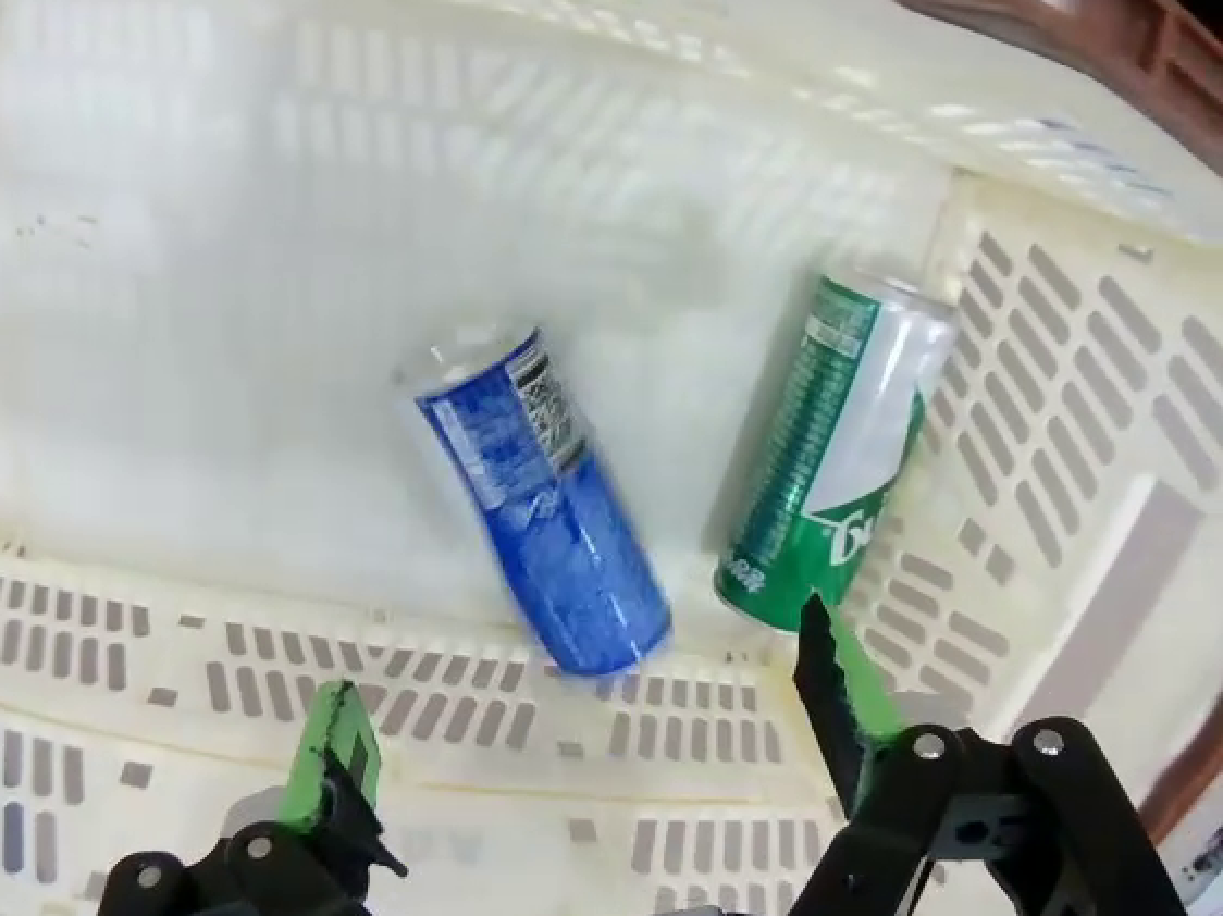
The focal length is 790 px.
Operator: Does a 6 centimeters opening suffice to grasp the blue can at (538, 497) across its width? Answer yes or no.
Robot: yes
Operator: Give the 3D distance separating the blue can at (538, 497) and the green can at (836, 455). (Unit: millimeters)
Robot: roughly 103 millimeters
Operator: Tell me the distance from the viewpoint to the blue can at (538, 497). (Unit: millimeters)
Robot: Estimated at 253 millimeters.
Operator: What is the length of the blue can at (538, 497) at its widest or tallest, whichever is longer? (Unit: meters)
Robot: About 0.137 meters.
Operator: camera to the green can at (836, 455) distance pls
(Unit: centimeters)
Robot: Somewhere near 25.6 centimeters.
